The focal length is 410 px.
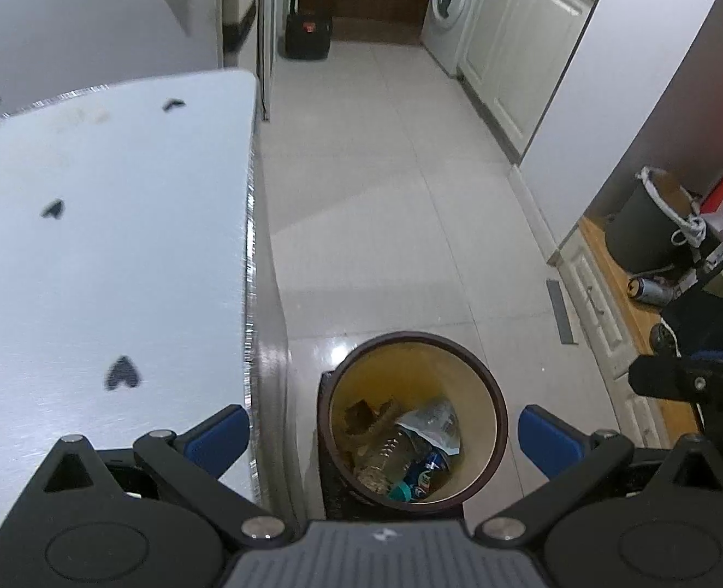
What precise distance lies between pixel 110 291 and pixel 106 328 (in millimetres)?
33

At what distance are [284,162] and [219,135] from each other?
1174 millimetres

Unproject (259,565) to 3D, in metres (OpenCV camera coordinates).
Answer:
(-0.016, 0.040, 0.049)

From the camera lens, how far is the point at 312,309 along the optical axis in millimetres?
1167

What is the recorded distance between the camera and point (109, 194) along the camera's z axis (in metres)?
0.332

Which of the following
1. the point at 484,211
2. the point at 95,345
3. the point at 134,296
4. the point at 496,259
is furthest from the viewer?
the point at 484,211

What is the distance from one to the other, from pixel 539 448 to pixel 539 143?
1.549 m

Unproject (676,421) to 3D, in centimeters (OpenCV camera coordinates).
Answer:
(85.5, 33.9, 82.2)

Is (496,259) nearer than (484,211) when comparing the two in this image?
Yes

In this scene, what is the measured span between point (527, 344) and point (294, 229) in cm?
83.4

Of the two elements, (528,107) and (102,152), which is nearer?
(102,152)

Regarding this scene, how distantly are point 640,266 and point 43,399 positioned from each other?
1358mm

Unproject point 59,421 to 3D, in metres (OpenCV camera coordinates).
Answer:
(-0.213, 0.085, 0.217)

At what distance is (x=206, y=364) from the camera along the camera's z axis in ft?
0.842

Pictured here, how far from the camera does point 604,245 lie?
1.122 m

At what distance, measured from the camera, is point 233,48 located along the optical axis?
28.74 inches

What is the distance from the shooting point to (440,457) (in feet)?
1.970

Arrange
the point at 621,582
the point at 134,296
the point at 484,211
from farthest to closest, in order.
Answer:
the point at 484,211 → the point at 134,296 → the point at 621,582

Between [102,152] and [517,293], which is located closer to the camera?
[102,152]

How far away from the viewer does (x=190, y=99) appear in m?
0.427

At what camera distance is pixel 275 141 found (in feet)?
5.161

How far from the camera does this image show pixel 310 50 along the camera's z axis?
1988 mm

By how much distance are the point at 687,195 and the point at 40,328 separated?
147.1 centimetres
